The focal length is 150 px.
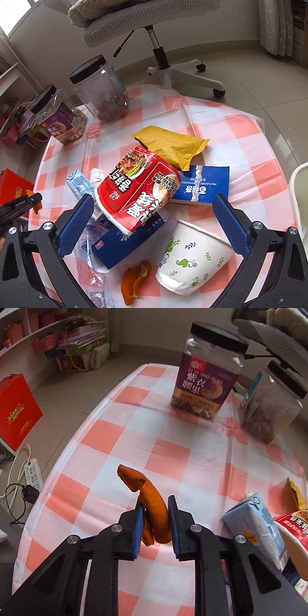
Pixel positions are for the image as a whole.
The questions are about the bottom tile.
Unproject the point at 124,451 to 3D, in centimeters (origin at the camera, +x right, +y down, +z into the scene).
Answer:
(-4.3, -1.5, 21.3)

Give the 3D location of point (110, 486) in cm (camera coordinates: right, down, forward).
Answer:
(-5.7, 3.2, 18.7)

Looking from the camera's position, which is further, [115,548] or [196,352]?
[196,352]

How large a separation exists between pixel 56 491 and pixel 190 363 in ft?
0.885

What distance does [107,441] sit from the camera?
0.220 meters

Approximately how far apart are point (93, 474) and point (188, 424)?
17.6 centimetres

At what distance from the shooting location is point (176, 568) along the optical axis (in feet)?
0.466

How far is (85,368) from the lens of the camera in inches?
31.15

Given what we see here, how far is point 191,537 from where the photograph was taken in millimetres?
68

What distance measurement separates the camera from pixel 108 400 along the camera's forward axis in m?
0.265

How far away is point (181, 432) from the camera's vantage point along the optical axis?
238 millimetres

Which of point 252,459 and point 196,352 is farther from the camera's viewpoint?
point 252,459

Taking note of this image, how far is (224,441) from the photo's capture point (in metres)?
0.235

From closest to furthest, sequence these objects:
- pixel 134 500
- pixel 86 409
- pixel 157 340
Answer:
pixel 134 500, pixel 86 409, pixel 157 340

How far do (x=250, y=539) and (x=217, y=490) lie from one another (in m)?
0.086

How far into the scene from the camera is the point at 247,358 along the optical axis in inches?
14.53

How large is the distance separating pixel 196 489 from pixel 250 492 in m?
0.099
